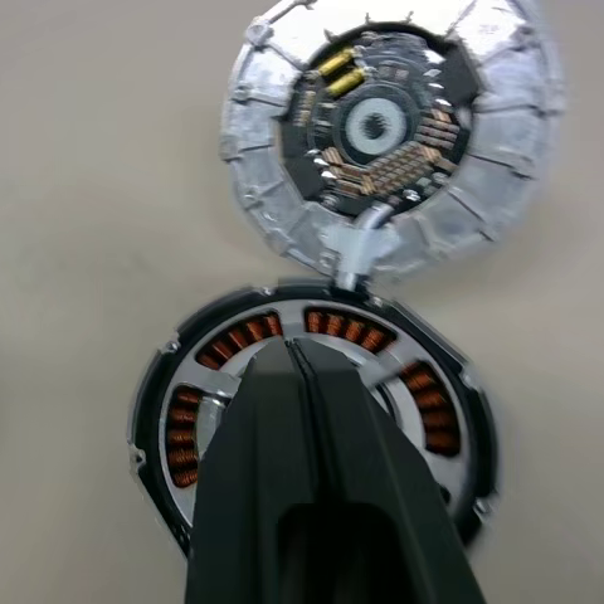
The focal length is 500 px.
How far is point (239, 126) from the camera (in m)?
0.16
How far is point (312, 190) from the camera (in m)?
0.15
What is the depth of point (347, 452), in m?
0.06
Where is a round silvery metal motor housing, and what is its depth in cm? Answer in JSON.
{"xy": [412, 107], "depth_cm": 14.0}
